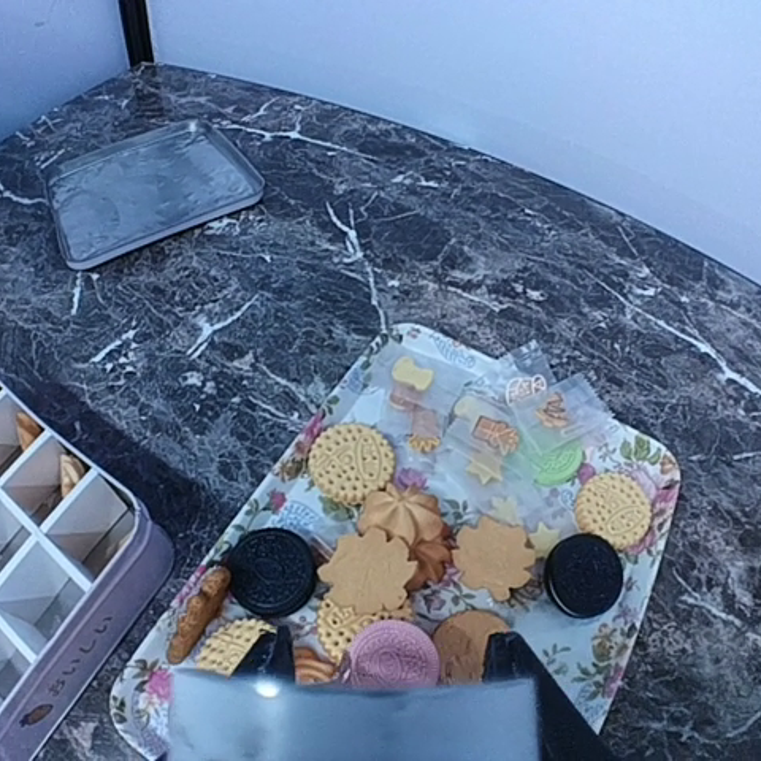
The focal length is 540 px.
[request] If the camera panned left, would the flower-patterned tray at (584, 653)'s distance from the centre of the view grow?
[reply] Yes.
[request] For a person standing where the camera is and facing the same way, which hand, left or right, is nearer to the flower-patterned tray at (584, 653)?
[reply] Right.
